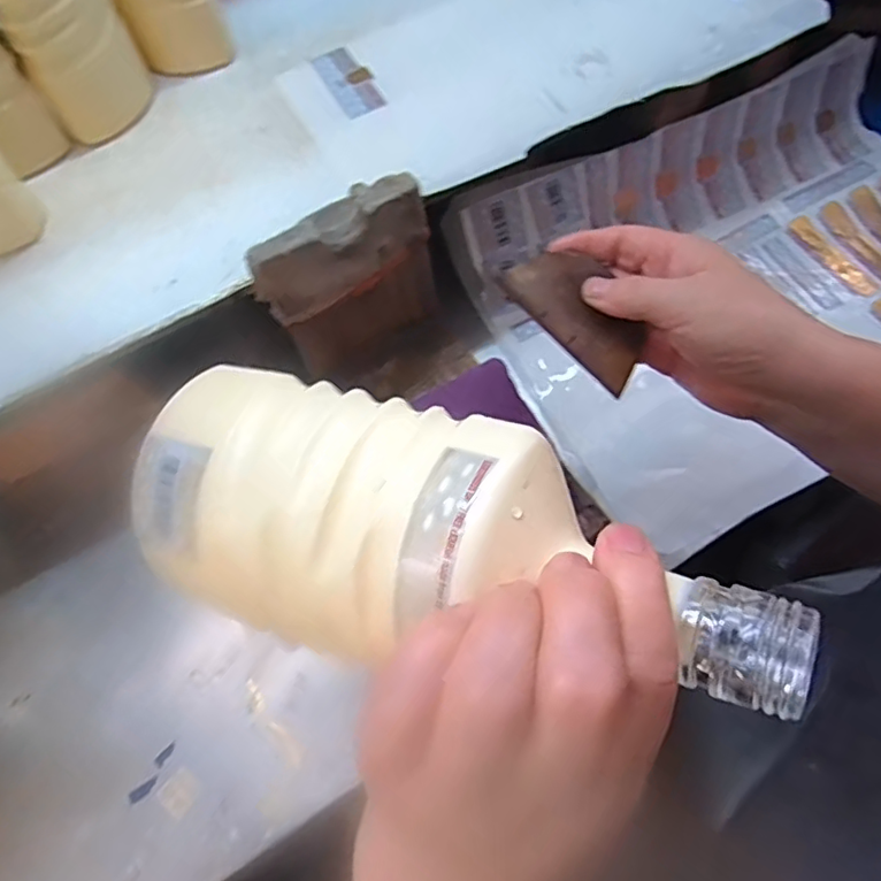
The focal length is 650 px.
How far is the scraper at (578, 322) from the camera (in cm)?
35.3
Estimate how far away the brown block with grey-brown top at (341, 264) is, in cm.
46.3
